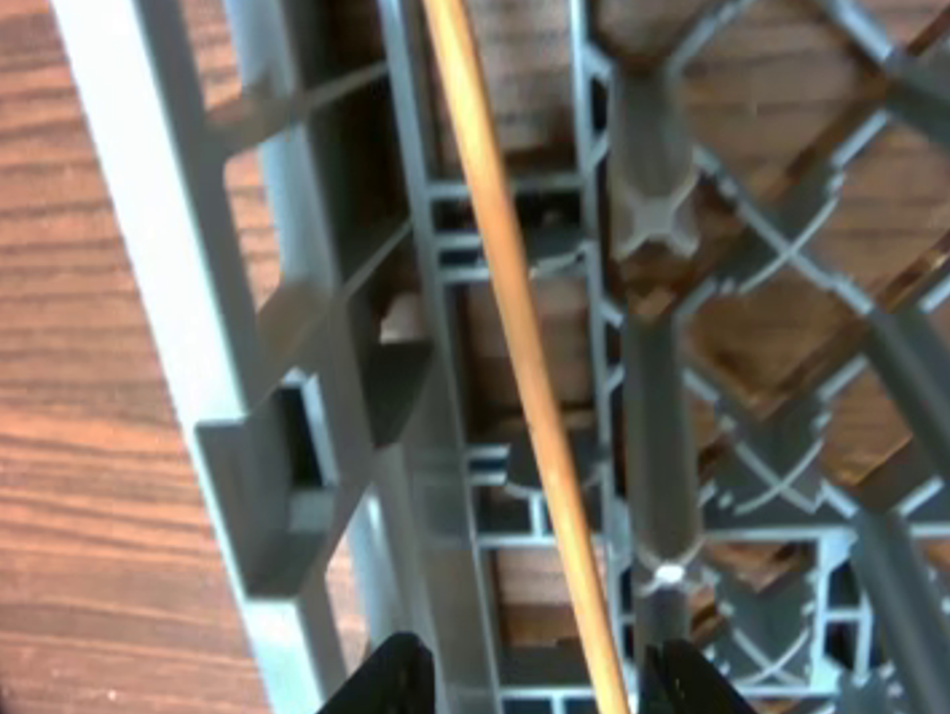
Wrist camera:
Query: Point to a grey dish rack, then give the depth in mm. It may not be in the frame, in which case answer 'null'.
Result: (258,465), 127 mm
